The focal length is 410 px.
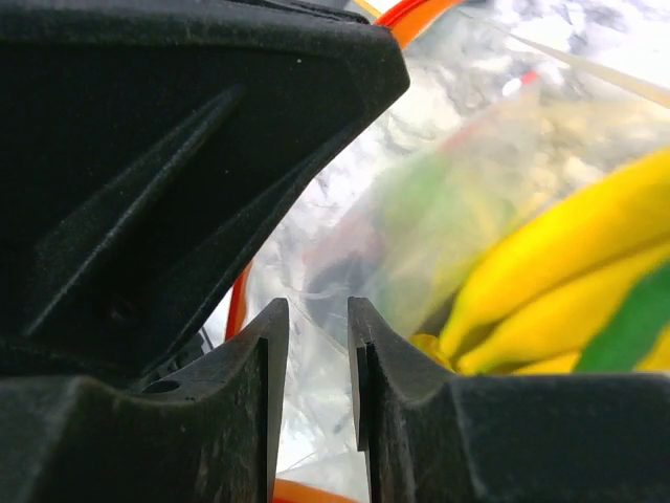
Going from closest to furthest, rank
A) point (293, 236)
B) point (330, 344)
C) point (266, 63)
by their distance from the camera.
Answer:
point (266, 63), point (330, 344), point (293, 236)

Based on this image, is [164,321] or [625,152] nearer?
[164,321]

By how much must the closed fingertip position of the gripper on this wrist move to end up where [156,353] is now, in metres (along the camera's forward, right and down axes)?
(-0.072, -0.027, 0.001)

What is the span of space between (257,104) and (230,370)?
5.0cm

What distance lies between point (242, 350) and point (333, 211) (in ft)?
1.135

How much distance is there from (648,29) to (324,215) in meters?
0.311

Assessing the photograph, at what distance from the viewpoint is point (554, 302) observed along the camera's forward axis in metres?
0.278

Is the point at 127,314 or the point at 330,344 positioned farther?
the point at 330,344

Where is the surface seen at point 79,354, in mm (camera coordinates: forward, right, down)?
(65, -41, 16)

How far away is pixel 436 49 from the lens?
0.421 metres

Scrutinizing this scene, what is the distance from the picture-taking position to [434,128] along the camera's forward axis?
0.393 m

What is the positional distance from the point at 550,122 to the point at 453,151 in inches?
3.16

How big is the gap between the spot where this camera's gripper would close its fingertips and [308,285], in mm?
275

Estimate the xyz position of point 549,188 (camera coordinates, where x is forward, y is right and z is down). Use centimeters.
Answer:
(31.8, 16.5, -5.1)

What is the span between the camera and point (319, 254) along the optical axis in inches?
16.81

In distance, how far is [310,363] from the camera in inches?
15.41

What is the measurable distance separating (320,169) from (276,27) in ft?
0.091

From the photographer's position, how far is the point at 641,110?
0.977 ft

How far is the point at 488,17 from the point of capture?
15.65 inches

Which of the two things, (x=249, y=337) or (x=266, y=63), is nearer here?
(x=266, y=63)

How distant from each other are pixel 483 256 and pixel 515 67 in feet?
0.586

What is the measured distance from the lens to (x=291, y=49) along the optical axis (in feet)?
0.214

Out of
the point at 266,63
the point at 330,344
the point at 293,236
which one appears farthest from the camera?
the point at 293,236

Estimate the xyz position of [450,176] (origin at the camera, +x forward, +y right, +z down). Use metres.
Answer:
(0.369, 0.102, -0.069)

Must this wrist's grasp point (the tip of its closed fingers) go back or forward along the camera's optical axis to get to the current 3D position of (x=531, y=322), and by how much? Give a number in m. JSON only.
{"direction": "forward", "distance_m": 0.133}

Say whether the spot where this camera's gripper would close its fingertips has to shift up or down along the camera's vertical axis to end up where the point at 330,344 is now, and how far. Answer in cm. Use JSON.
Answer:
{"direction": "down", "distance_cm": 6.6}

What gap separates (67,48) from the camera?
49 mm
